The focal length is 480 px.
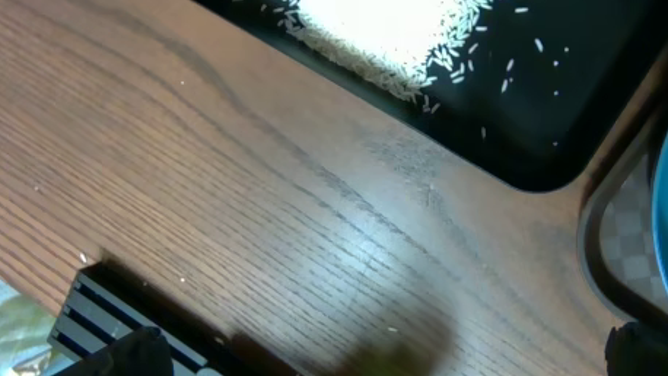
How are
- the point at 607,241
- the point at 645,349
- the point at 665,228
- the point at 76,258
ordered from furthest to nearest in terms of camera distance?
the point at 76,258 > the point at 607,241 > the point at 665,228 > the point at 645,349

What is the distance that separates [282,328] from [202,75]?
0.167m

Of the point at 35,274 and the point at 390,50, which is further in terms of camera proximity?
the point at 35,274

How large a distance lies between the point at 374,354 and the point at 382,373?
0.013m

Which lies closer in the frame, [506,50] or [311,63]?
[506,50]

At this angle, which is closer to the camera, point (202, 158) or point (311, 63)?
point (311, 63)

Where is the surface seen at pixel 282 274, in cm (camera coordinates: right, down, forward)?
(-3.2, 5.5, 30.4)

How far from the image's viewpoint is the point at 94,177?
1.101 feet

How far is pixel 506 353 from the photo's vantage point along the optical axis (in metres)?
0.267

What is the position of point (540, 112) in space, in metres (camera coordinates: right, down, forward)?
(0.110, -0.040, 0.242)

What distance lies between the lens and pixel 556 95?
0.239 m

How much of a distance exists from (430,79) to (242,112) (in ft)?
0.383

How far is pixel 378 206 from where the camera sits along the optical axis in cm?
27.9

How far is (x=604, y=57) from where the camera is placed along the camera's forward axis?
23.0 centimetres

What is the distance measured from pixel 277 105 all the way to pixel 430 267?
133mm

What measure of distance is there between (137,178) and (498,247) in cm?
23.3

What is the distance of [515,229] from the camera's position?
0.844 ft

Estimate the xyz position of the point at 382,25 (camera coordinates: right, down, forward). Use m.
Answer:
(0.028, -0.090, 0.261)

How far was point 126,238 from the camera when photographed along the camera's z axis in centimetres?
33.4

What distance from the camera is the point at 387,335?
0.288 meters

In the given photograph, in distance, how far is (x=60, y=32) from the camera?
1.078ft

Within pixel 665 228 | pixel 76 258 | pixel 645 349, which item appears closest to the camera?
pixel 645 349

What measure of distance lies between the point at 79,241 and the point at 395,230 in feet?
0.728
